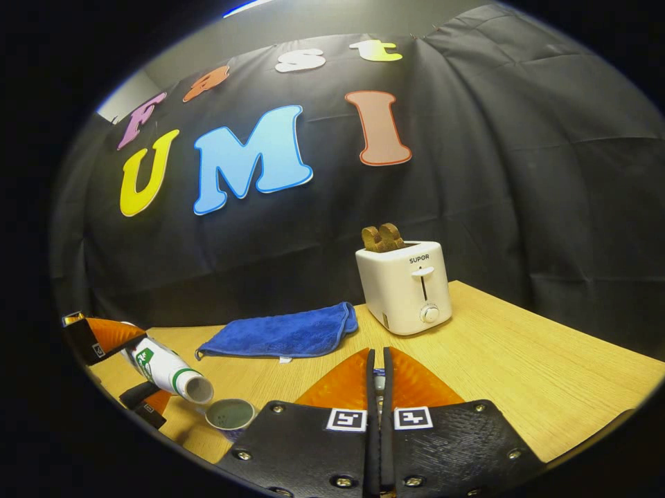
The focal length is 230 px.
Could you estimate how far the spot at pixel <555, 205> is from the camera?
0.288 metres
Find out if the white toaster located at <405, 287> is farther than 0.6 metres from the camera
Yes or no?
no
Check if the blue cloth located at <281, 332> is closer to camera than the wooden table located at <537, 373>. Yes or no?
no
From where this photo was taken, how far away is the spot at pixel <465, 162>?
0.505 metres
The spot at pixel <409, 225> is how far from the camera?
0.578 metres
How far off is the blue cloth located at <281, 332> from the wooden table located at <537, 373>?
0.442 metres
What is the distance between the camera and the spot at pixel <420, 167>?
0.569 metres
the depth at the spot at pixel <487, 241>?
0.490 metres
